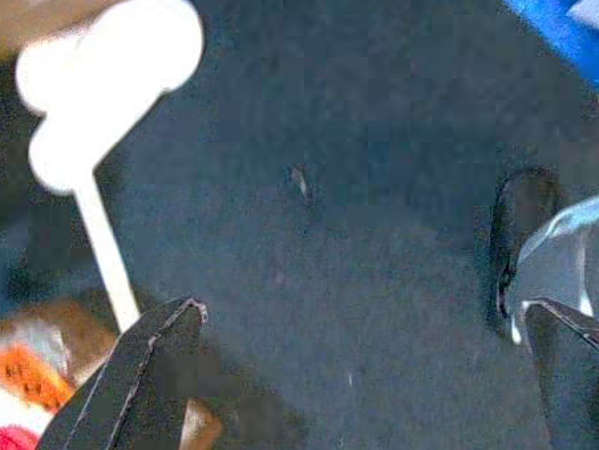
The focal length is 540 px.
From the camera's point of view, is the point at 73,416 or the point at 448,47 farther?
the point at 448,47

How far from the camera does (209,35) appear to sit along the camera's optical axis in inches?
26.00

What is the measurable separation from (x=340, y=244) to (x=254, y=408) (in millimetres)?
248

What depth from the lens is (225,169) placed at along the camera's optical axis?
67.4 cm

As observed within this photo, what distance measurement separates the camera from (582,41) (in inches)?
21.97

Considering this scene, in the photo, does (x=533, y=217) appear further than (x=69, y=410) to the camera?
Yes

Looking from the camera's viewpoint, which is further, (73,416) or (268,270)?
(268,270)

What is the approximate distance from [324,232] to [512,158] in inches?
9.06

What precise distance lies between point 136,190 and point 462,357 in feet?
1.504

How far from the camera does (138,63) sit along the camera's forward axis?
669 mm

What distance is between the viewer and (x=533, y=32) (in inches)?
22.71

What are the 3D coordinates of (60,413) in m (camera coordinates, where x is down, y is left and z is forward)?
(0.025, 0.032, 0.073)

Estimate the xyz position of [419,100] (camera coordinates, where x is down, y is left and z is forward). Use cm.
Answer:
(-14.1, -13.5, 61.1)

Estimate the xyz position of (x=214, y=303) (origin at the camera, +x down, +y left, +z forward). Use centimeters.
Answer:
(10.2, 10.9, 69.8)

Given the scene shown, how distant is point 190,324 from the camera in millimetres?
103

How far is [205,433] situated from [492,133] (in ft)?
1.659

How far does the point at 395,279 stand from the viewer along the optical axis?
0.635 m

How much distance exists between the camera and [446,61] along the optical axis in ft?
1.970

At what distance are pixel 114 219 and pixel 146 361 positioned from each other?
67.8cm

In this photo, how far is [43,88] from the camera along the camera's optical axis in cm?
71.0

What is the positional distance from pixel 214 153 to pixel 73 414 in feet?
2.026
